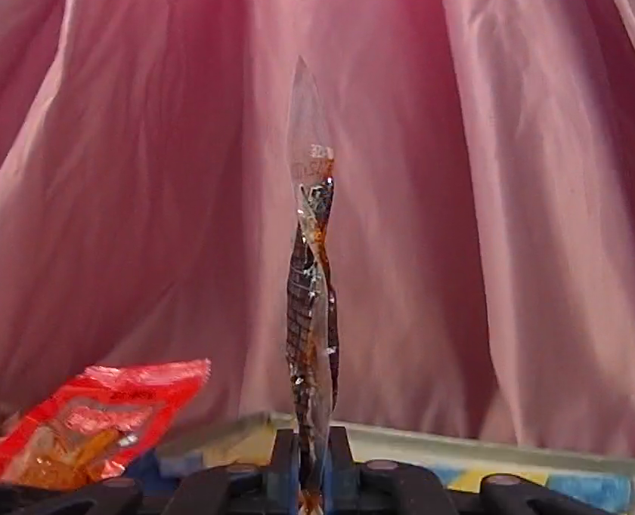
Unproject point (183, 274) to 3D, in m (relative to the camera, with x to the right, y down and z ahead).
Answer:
(-0.155, 0.018, 0.635)

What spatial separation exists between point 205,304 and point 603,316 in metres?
0.42

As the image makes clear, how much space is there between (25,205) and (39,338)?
14.3cm

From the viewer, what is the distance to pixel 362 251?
46.1 cm

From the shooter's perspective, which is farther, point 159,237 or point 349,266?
point 159,237

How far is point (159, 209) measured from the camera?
1.960ft

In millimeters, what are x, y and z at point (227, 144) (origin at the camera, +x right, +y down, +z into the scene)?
(-100, -128, 616)

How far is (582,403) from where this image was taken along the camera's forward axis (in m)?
0.38

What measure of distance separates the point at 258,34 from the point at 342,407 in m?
0.35

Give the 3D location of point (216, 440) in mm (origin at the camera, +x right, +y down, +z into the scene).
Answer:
(-87, 156, 457)

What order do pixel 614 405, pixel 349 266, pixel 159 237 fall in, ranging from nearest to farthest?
pixel 614 405 < pixel 349 266 < pixel 159 237

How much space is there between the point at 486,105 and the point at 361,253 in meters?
0.16

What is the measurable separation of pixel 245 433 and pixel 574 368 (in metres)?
0.29

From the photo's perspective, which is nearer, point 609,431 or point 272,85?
point 609,431

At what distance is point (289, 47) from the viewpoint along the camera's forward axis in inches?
17.88

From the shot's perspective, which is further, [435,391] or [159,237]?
[159,237]

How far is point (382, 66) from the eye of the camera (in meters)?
0.44

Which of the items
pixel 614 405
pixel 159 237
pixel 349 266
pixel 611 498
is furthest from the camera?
pixel 159 237

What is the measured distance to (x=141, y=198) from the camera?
0.56 metres

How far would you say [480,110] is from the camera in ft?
1.24

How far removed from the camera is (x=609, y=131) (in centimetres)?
34.0

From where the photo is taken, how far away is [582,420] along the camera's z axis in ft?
1.25

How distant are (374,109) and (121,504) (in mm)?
404
